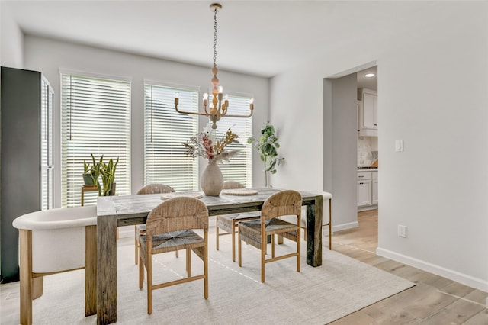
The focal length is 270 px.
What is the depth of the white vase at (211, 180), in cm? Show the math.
Opposite edges: (212, 159), (211, 196)
True size: about 36.8 cm
Size in the image = sqrt((212 - 211)^2 + (196 - 159)^2) = 37 px
Depth = focal length * true size / size in the image = 270 * 36.8 / 37 = 268.5 cm
